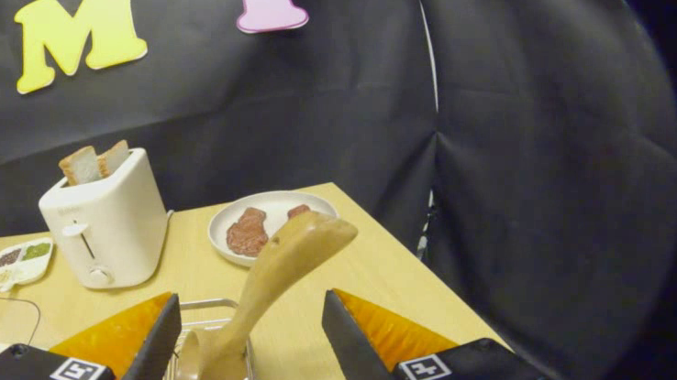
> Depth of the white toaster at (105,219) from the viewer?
25.9cm
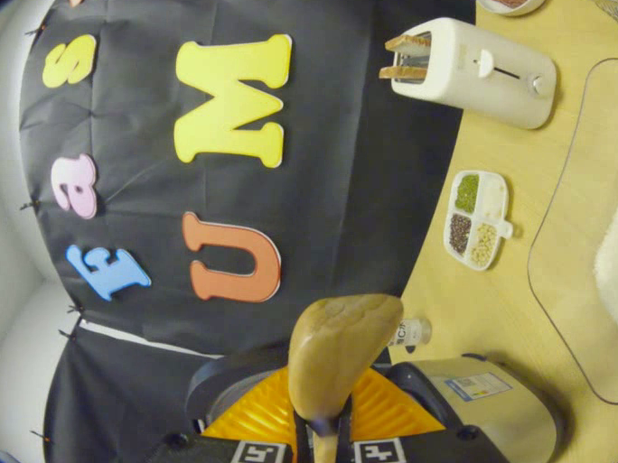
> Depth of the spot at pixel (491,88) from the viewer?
22.6cm
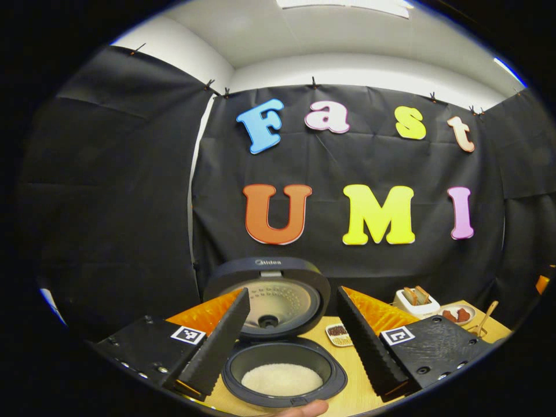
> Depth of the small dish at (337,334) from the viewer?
45.9cm
